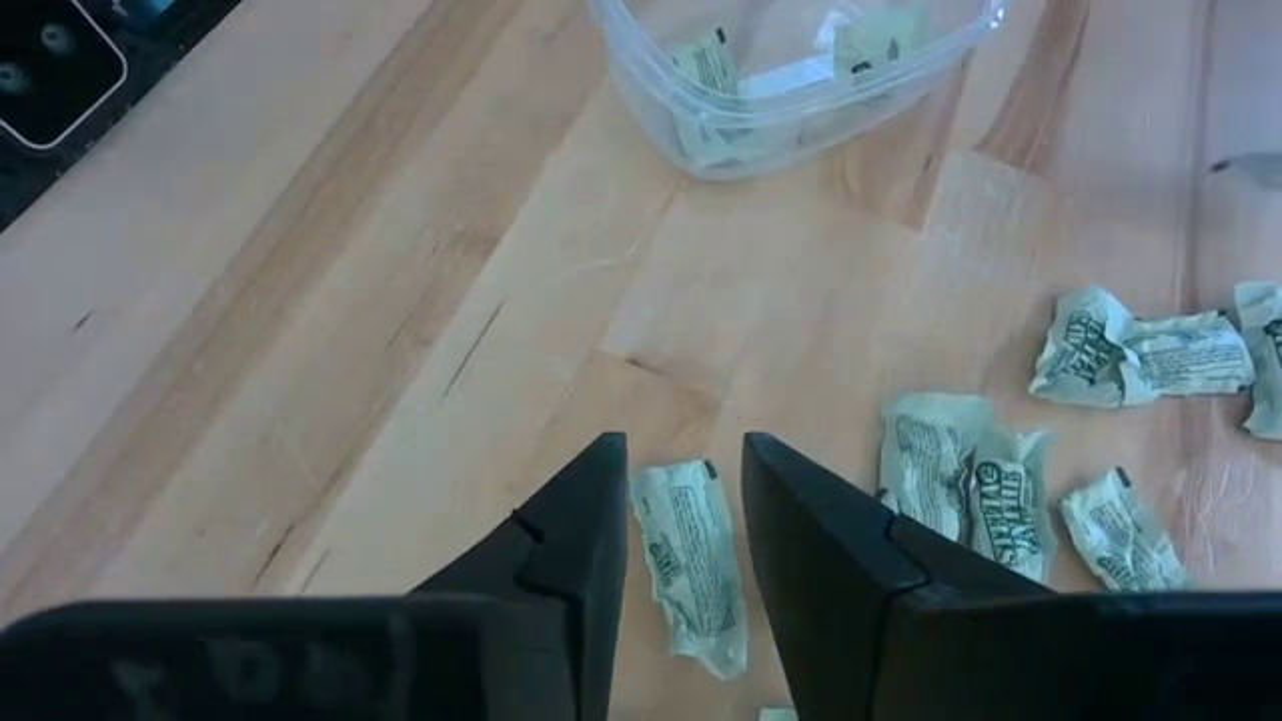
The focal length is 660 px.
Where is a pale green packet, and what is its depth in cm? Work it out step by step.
Pixel: (1012, 533)
Opposite edges: (970, 505), (1046, 505)
Span in pixels = 1046 − 970 = 76 px
True span ≈ 2.3 cm
Depth = focal length × true span / span in pixels = 660 × 2.3 / 76 = 20.0 cm
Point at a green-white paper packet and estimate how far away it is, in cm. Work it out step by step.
Pixel: (678, 497)
Opposite edges: (670, 465), (721, 677)
Span in pixels = √((721 − 670)² + (677 − 465)²) = 218 px
True span ≈ 5.8 cm
Depth = focal length × true span / span in pixels = 660 × 5.8 / 218 = 17.6 cm
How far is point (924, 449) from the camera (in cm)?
19.9
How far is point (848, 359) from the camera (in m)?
0.21
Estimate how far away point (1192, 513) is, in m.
0.20
